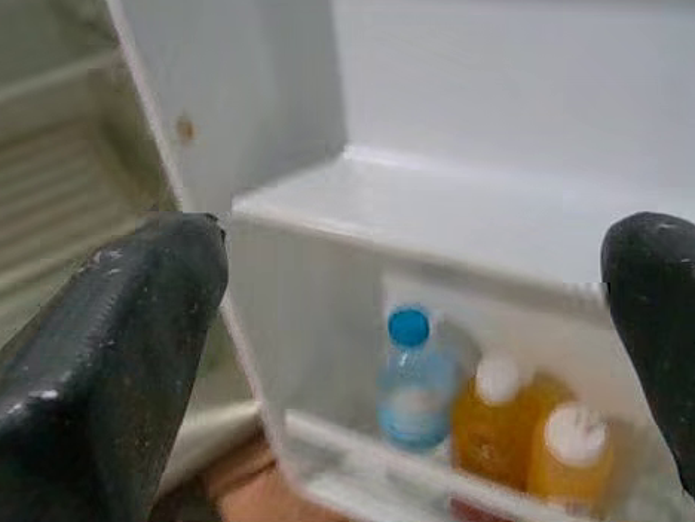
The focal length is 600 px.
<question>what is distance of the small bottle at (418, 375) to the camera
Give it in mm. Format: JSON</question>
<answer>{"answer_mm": 426}</answer>
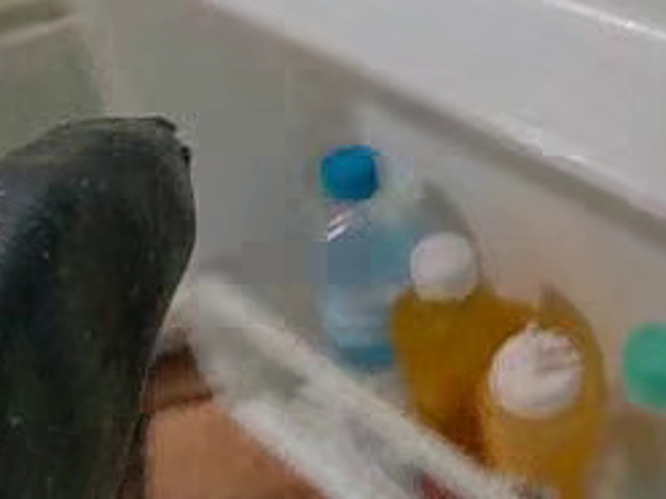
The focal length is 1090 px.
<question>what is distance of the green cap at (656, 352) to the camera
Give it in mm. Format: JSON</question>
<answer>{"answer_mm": 415}</answer>
